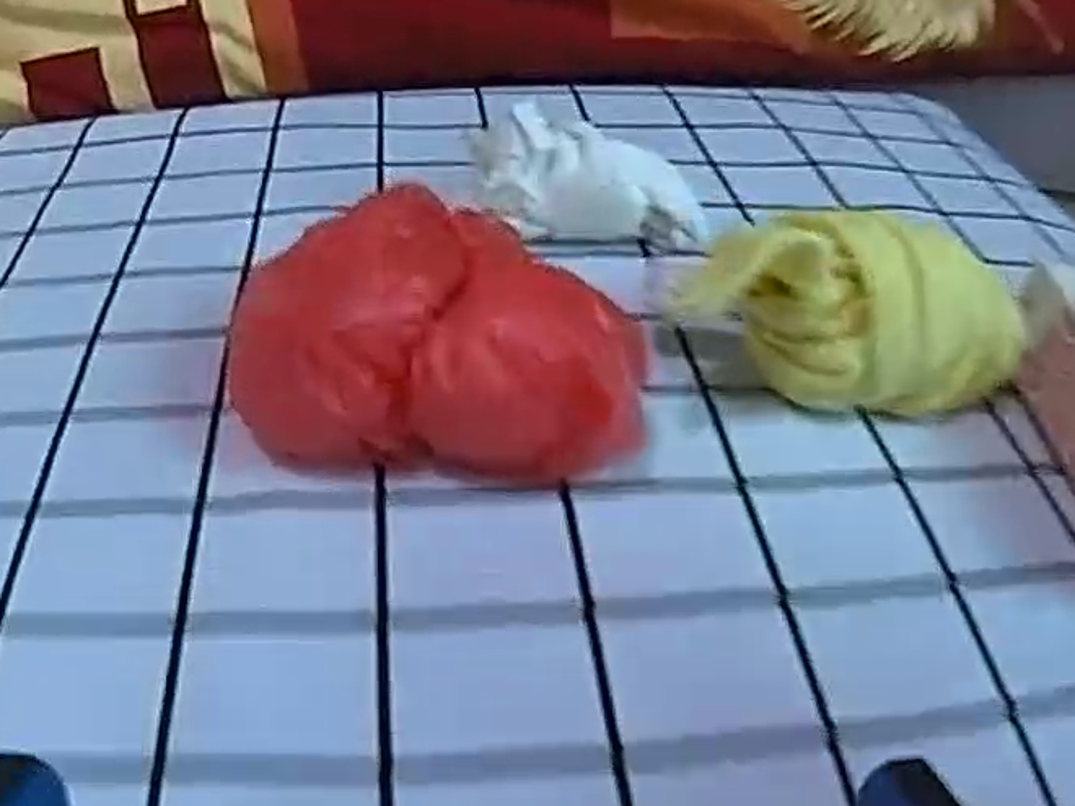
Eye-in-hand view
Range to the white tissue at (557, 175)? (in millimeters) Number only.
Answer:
316
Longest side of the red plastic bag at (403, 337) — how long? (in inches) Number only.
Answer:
4.0
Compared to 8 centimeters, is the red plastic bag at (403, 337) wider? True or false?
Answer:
false
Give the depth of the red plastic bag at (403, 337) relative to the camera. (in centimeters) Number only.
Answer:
22.8
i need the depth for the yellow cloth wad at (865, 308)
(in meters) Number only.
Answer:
0.239
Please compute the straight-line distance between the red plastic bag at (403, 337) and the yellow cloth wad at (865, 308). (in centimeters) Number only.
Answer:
11.9
